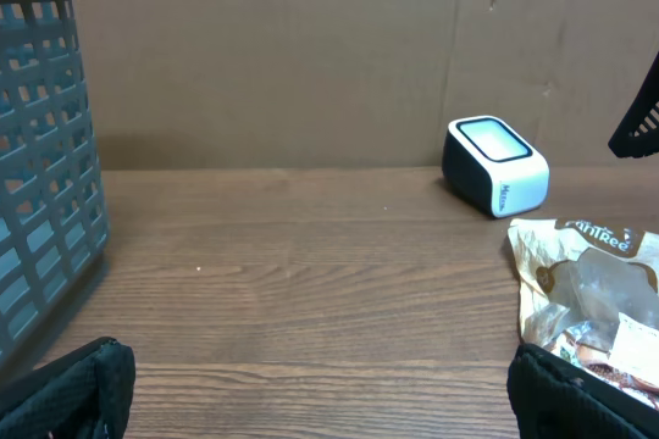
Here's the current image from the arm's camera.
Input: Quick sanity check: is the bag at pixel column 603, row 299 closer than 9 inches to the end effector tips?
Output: No
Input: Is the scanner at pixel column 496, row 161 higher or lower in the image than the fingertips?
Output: Higher
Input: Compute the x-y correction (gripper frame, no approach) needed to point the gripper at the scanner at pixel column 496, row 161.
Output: 8.3 inches right, 2.8 inches down
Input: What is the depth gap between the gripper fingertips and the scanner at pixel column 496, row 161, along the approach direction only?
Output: 14.9 inches
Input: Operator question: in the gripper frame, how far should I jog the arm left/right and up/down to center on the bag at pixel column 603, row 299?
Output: 8.2 inches right, 4.2 inches down
